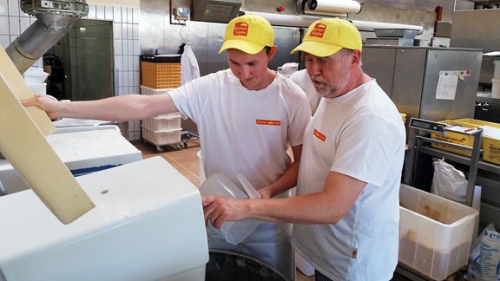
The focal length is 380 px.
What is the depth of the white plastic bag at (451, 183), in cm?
257.4
